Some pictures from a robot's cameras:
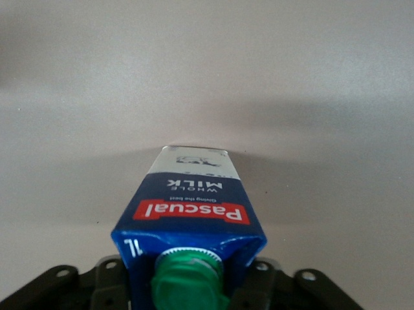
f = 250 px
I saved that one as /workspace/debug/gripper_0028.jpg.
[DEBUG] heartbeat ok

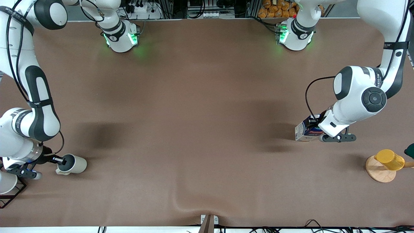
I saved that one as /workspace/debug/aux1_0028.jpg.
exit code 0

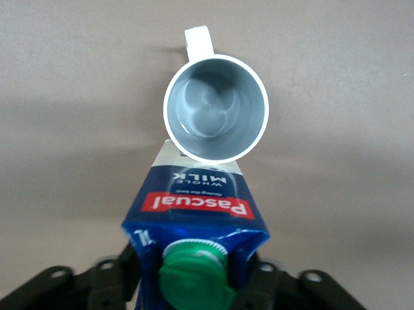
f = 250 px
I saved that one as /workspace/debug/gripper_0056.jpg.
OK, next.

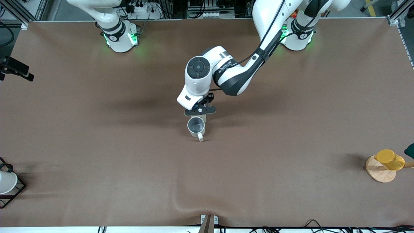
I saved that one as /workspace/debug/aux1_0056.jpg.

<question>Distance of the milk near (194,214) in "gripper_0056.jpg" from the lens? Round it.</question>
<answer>Roughly 12 cm.</answer>
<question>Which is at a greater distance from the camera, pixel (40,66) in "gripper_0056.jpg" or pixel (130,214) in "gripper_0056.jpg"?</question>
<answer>It would be pixel (40,66) in "gripper_0056.jpg".</answer>
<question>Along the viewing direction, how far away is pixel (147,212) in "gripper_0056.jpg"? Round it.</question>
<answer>About 12 cm.</answer>
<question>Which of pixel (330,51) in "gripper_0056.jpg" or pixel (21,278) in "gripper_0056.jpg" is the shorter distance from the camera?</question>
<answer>Pixel (330,51) in "gripper_0056.jpg" is closer to the camera.</answer>
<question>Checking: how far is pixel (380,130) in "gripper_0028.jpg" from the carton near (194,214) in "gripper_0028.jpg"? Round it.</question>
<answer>Around 27 cm.</answer>
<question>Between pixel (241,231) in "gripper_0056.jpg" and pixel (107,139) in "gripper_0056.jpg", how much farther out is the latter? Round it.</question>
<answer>17 cm behind.</answer>
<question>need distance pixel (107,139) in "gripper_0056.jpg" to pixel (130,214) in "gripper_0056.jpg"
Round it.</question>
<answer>My estimate is 19 cm.</answer>
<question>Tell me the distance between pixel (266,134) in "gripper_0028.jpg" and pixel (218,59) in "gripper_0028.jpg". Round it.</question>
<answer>I'd say 10 cm.</answer>
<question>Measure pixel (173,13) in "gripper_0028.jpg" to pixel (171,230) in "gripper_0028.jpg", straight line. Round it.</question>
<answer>About 24 cm apart.</answer>
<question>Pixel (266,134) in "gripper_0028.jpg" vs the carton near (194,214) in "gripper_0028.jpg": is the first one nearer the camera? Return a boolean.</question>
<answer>false</answer>
